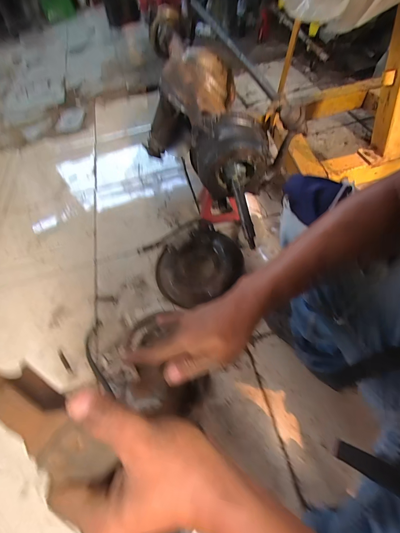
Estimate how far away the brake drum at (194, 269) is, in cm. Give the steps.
Endpoints: (166, 298), (228, 236)
True span: about 27.7 cm
Span in pixels = sqrt((228 - 166)^2 + (298 - 236)^2) = 88 px
Focal length: about 270 px
Distance from the camera = focal length * true span / span in pixels = 270 * 27.7 / 88 = 85.0 cm
